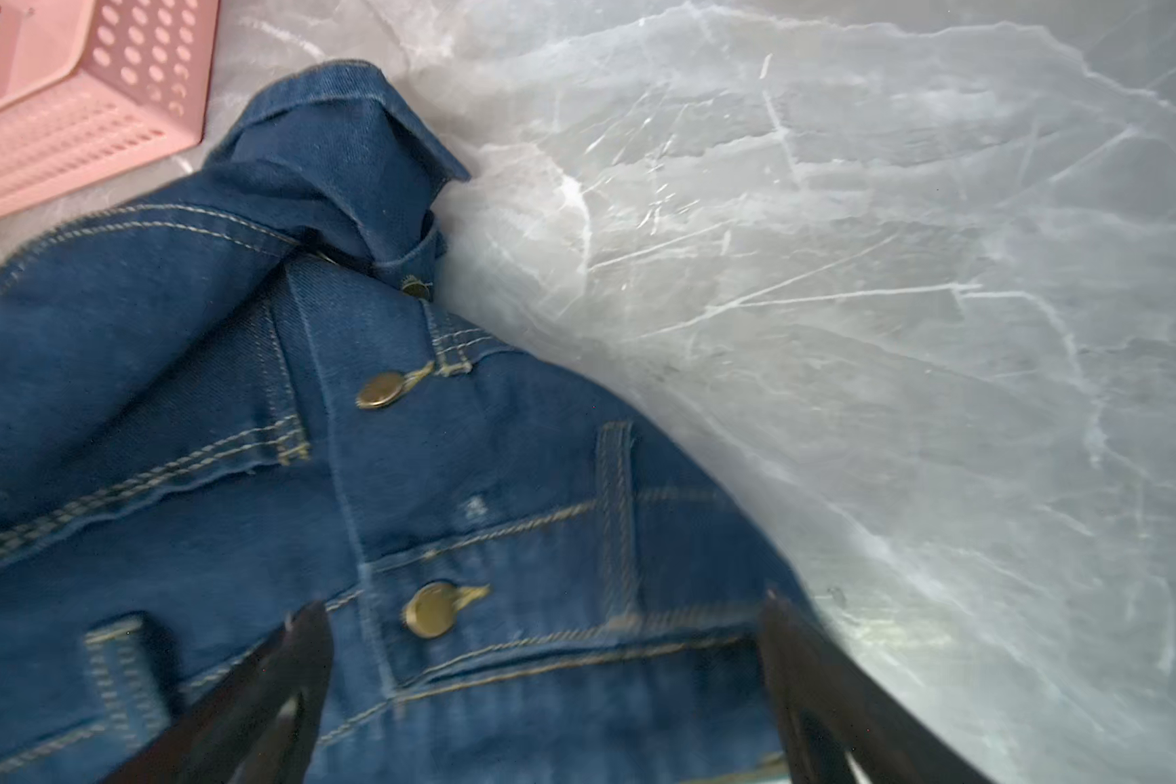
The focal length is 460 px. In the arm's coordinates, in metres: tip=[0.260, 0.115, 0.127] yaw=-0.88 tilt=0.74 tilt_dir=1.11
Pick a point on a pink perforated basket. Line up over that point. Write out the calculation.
Pink perforated basket: pixel (123, 50)
Going straight down, the gripper lands at: (604, 564)
Gap right in the image ~ -0.311 m
Gap up in the image ~ 0.283 m
Image right, in the arm's axes = (cos(yaw), sin(yaw)) = (cos(-0.88), sin(-0.88)) = (0.637, -0.771)
Image up, in the arm's axes = (-sin(yaw), cos(yaw)) = (0.771, 0.637)
Move = gap right * image right + gap up * image up = -0.311 * (0.637, -0.771) + 0.283 * (0.771, 0.637) = (0.020, 0.420) m
Goal = tip + move = (0.260, 0.115) + (0.020, 0.420) = (0.280, 0.535) m
Distance to move = sqrt(0.020**2 + 0.420**2) = 0.420 m
Lined up to begin with (within 0.02 m)? 0.420 >= 0.02, so no
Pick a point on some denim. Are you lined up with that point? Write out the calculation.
Denim: pixel (160, 483)
Going straight down, the gripper lands at: (604, 564)
Gap right in the image ~ -0.148 m
Gap up in the image ~ 0.025 m
Image right, in the arm's axes = (cos(yaw), sin(yaw)) = (cos(-0.88), sin(-0.88)) = (0.637, -0.771)
Image up, in the arm's axes = (-sin(yaw), cos(yaw)) = (0.771, 0.637)
Move = gap right * image right + gap up * image up = -0.148 * (0.637, -0.771) + 0.025 * (0.771, 0.637) = (-0.075, 0.130) m
Goal = tip + move = (0.260, 0.115) + (-0.075, 0.130) = (0.185, 0.245) m
Distance to move = sqrt((-0.075)**2 + 0.130**2) = 0.150 m
Lined up (within 0.02 m)? 0.150 >= 0.02, so no
